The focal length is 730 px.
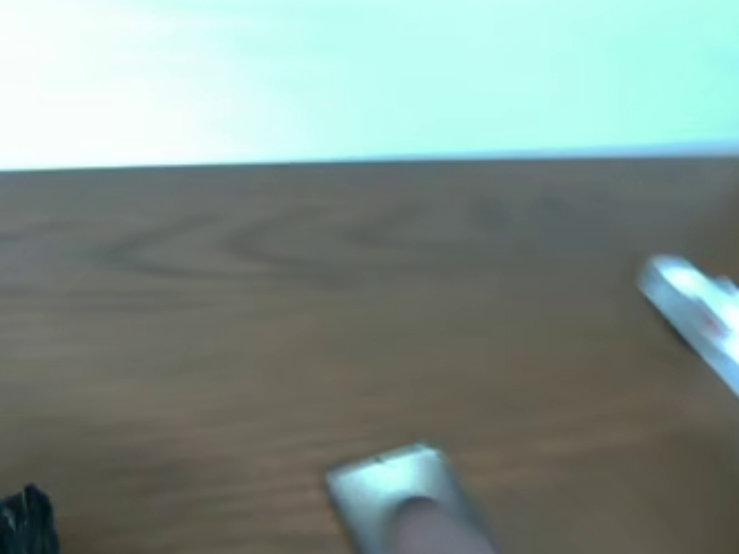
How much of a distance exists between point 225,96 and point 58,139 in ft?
0.416

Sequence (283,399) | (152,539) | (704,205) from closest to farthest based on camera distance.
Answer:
(152,539) → (283,399) → (704,205)

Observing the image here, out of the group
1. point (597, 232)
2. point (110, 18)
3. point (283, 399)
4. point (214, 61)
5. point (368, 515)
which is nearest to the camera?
point (368, 515)

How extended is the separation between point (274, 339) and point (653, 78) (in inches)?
21.79

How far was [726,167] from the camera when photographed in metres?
0.935

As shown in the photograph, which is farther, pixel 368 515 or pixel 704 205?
pixel 704 205

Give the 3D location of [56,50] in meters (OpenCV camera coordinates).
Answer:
(-0.208, -0.151, 0.494)

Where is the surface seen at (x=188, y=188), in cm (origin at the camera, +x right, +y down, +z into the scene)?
(-14.6, -7.1, 59.2)

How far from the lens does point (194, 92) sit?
0.561 metres

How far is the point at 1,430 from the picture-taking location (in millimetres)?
397

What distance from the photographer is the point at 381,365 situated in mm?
506

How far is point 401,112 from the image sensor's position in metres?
0.668

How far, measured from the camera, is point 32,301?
0.465 metres

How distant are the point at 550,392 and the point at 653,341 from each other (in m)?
0.139

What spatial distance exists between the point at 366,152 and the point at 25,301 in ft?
1.096

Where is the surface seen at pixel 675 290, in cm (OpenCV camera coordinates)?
(27.4, 1.2, 63.4)

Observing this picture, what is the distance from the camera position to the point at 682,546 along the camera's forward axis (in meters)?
0.463

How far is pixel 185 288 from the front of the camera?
50.9cm

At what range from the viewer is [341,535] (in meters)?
0.403

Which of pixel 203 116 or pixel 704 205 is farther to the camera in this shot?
pixel 704 205

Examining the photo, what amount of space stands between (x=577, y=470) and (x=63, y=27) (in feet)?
1.484

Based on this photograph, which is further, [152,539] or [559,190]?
[559,190]

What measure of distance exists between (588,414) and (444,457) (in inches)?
5.20
